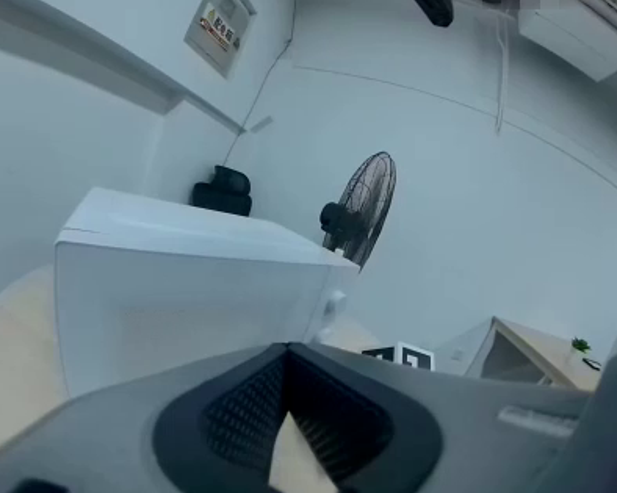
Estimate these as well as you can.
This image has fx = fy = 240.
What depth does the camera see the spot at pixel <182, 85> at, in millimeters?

922

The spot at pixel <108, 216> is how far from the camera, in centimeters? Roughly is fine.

23

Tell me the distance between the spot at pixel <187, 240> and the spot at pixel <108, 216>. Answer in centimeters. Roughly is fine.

11

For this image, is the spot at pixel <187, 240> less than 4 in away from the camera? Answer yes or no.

no

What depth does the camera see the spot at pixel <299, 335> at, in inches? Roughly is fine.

16

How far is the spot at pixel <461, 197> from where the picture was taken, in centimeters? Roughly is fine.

150

